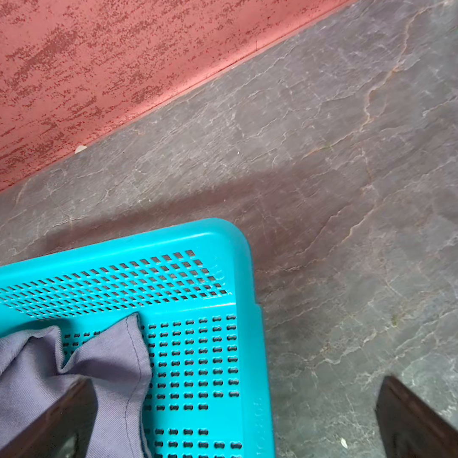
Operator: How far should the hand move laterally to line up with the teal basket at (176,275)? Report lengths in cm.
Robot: 5 cm left
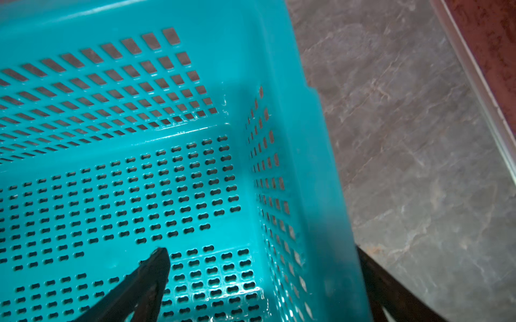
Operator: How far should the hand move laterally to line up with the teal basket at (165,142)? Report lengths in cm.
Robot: 9 cm left
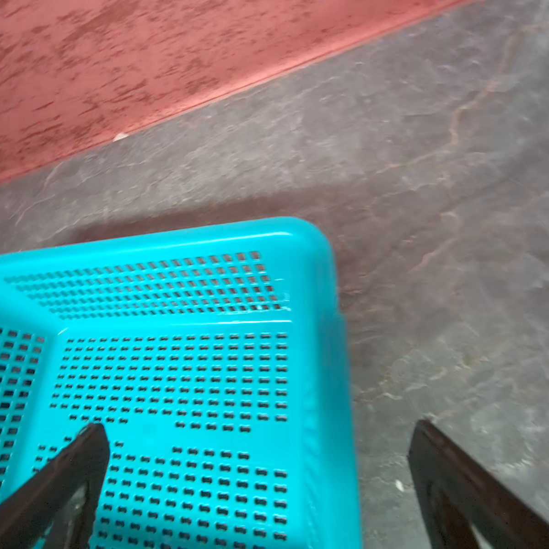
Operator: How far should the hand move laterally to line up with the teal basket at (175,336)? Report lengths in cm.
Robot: 8 cm left
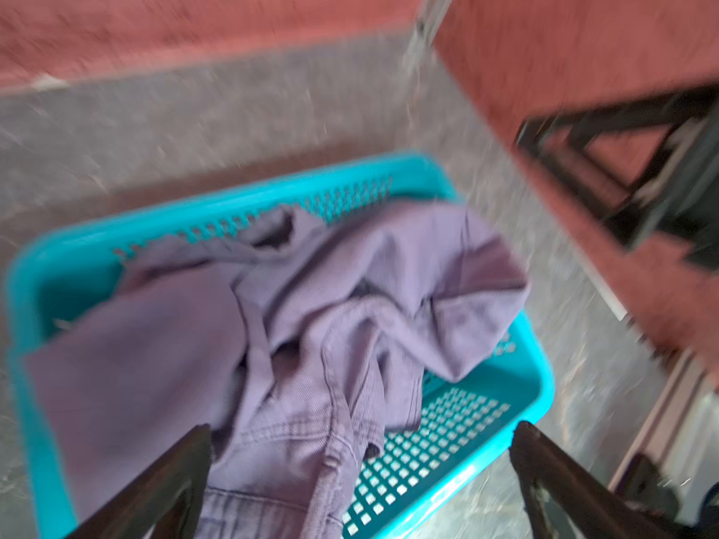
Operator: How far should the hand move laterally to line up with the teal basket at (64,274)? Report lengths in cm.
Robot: 20 cm left
